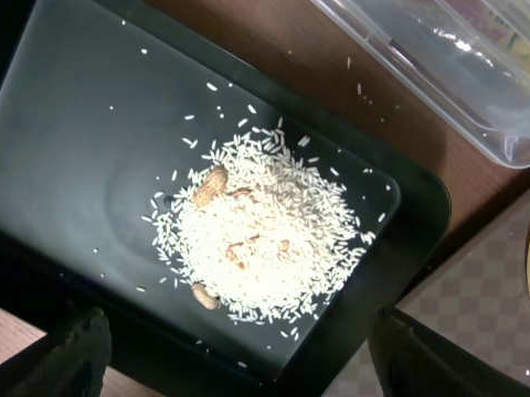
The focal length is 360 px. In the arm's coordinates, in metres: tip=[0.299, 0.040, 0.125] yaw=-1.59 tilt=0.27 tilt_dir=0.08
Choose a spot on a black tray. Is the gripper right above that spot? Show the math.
Black tray: at (46, 132)
Going straight down, the gripper lands at: (240, 216)
Error right in the image ≈ -0.121 m
Error up in the image ≈ 0.050 m
Image right, in the arm's axes = (cos(yaw), sin(yaw)) = (cos(-1.59), sin(-1.59)) = (-0.019, -1.000)
Image up, in the arm's axes = (-sin(yaw), cos(yaw)) = (1.000, -0.019)
Move = error right × image right + error up × image up = -0.121 × (-0.019, -1.000) + 0.050 × (1.000, -0.019) = (0.052, 0.120) m
Target = tip + move = (0.299, 0.040) + (0.052, 0.120) = (0.351, 0.160) m
Length of the move = √(0.052² + 0.120²) = 0.131 m
Lined up (within 0.02 m)? 0.131 ≥ 0.02, so no
